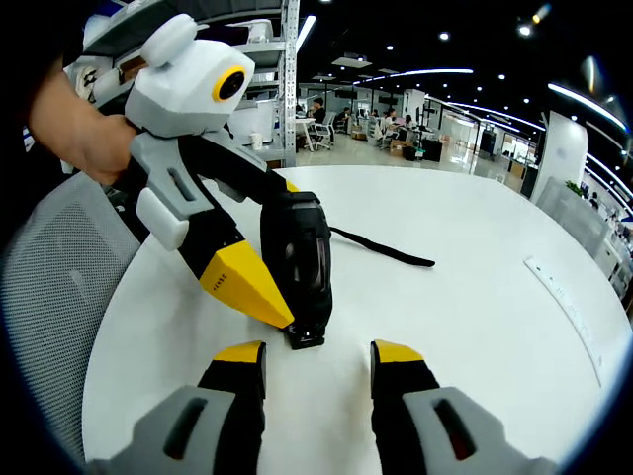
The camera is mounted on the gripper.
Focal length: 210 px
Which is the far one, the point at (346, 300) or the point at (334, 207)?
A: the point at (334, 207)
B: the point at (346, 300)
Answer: A: the point at (334, 207)
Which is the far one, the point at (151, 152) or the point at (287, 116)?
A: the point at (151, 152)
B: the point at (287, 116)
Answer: B: the point at (287, 116)
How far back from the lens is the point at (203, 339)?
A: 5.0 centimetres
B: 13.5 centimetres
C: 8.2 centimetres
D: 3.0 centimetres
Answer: B: 13.5 centimetres
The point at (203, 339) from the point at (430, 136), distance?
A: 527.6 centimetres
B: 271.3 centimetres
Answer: A: 527.6 centimetres
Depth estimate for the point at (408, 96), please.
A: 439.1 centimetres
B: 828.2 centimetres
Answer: A: 439.1 centimetres
